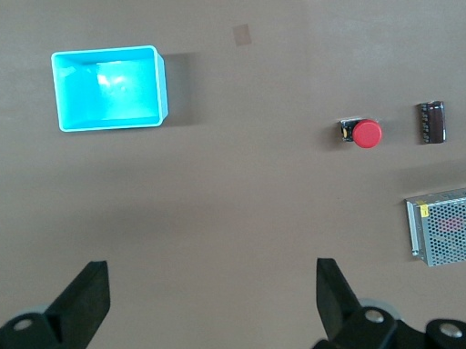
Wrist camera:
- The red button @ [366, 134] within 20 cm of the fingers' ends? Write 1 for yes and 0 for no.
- 0
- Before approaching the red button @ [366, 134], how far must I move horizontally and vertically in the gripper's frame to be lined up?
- right: 18.3 cm, up: 3.5 cm
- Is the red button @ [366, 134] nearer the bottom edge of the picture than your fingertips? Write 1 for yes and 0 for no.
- 0
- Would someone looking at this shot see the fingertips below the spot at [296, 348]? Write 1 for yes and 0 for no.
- 0
